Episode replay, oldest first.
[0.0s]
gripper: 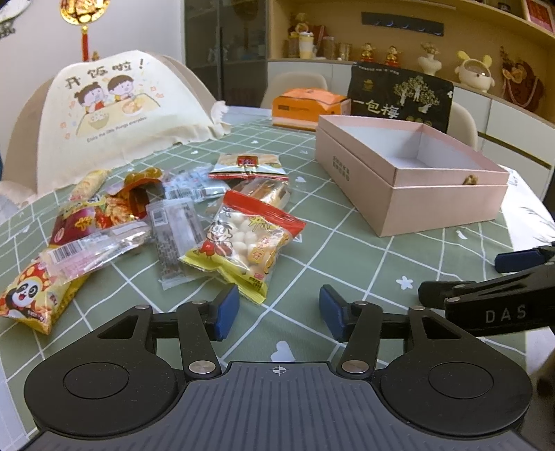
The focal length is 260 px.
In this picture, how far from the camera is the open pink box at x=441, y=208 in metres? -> around 0.214 m
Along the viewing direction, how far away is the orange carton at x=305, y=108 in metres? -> around 0.479 m
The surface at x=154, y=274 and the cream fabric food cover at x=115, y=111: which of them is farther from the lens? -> the cream fabric food cover at x=115, y=111
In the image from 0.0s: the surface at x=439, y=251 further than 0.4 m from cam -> no
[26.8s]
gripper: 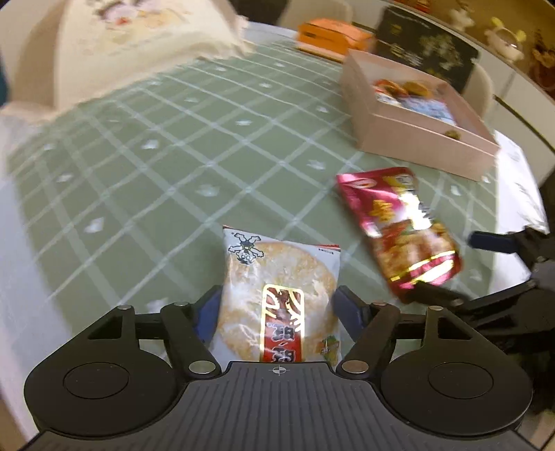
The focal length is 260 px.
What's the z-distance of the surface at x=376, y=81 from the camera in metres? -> around 0.335 m
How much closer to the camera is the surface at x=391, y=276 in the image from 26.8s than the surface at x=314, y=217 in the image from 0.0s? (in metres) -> 0.061 m
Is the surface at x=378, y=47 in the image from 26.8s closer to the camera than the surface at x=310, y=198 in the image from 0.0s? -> no
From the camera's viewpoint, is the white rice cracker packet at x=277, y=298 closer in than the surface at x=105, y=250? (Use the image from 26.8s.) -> yes
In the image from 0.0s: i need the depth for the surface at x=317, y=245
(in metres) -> around 0.210 m
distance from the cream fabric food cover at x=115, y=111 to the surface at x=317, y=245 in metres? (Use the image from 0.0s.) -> around 0.422 m
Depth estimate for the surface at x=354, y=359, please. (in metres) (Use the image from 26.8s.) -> around 0.062 m
